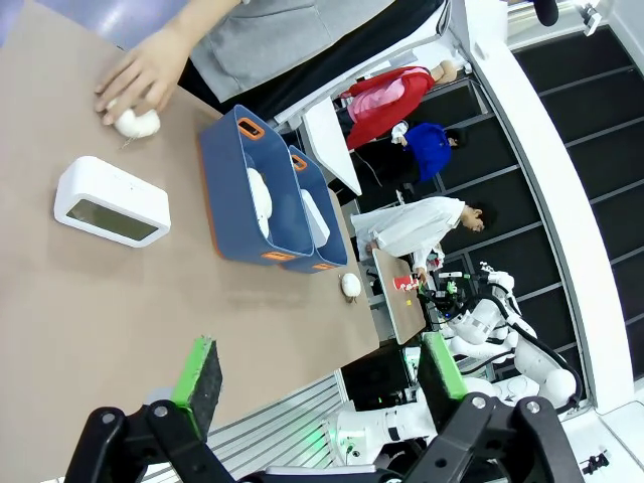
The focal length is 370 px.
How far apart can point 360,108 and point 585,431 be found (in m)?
4.091

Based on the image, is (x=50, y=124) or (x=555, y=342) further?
(x=555, y=342)

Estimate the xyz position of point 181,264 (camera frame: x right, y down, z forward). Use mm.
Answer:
(-200, 24, 495)

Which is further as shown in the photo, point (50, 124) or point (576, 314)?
point (576, 314)

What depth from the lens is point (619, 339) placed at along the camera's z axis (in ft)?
10.350

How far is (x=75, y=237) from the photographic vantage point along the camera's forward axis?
340 millimetres

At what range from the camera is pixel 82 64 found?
39.3 cm

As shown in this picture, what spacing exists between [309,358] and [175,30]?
2.149 ft

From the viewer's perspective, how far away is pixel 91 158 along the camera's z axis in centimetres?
31.1

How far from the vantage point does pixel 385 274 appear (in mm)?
2104

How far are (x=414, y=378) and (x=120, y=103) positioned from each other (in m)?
2.054

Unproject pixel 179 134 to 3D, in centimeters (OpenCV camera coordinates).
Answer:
(-24.5, -19.5, 57.9)

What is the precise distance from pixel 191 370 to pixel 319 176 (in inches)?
33.77

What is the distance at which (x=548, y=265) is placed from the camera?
144.65 inches

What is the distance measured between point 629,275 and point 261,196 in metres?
4.456

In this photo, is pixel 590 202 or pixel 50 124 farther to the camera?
pixel 590 202

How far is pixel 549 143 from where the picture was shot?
3.477 meters

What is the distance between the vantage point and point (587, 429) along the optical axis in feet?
9.732

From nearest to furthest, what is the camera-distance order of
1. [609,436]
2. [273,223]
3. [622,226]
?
1. [273,223]
2. [609,436]
3. [622,226]

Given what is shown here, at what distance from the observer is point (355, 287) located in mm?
1081

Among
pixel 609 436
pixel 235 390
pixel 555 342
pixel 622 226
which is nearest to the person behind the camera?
pixel 235 390

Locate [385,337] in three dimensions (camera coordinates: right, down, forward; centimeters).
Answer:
(39.8, 55.9, 218.5)

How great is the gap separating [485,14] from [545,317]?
3.517 m
